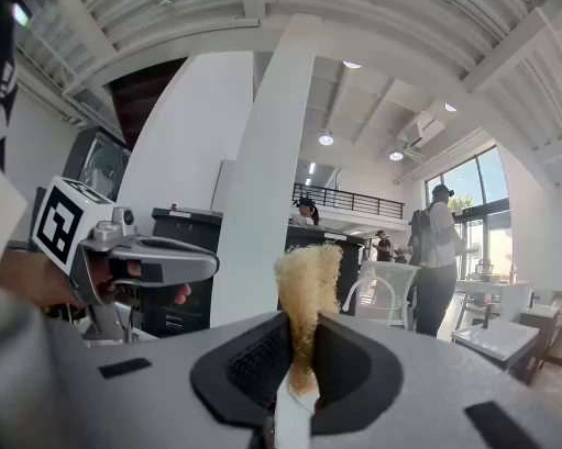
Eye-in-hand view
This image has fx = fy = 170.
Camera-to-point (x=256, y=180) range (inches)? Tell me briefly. I'd estimate 21.1 inches.
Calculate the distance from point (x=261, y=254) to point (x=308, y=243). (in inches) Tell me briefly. Approximately 14.0 inches.
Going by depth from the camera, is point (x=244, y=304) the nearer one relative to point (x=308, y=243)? Yep
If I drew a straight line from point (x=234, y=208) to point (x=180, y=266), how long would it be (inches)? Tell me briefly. Approximately 16.1 inches.
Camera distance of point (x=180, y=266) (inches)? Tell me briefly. 5.2 inches from the camera.
